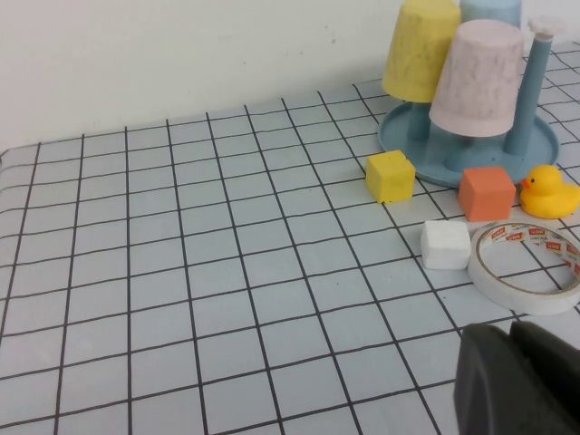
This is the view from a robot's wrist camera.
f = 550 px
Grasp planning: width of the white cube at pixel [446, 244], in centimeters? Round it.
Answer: 4cm
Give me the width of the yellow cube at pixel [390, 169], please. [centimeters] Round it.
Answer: 5cm
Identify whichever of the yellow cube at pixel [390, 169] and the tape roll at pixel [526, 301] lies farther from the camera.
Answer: The yellow cube
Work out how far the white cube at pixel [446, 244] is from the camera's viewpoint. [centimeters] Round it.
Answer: 44cm
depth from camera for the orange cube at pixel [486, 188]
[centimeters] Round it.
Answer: 48cm
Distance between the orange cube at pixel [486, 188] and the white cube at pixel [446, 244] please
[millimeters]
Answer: 78mm
